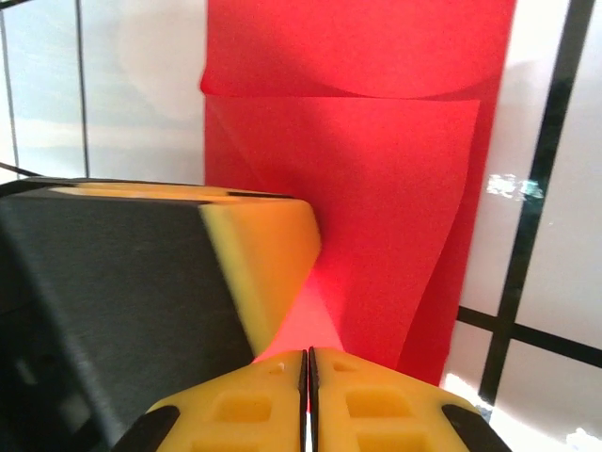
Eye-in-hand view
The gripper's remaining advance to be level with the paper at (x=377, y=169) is 1.1 in.
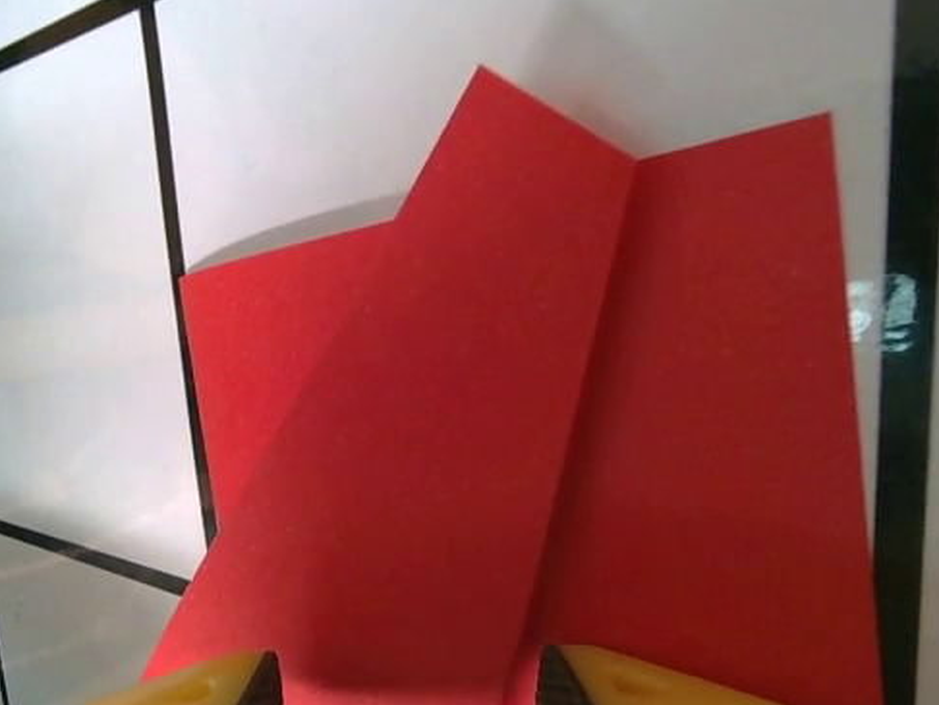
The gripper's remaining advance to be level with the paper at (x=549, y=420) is 0.3 in.
